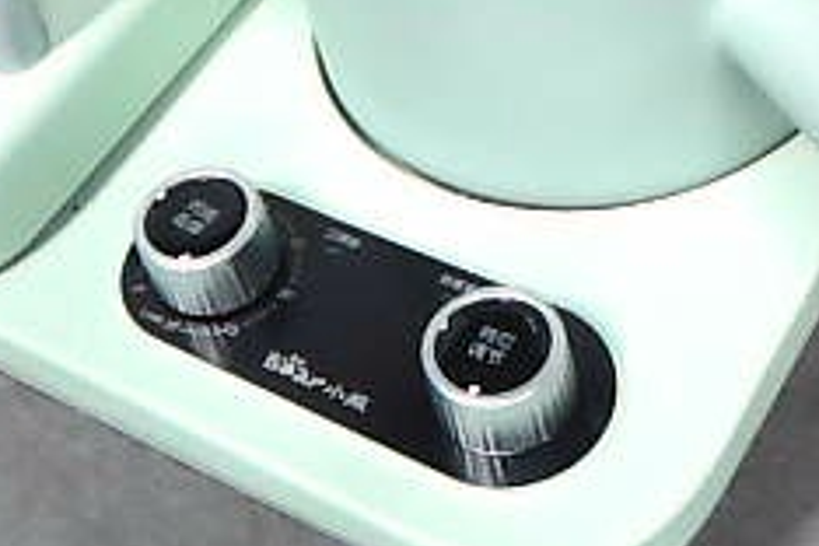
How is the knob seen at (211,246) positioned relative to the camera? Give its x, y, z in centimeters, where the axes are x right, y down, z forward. (-4.0, 1.0, 38.2)
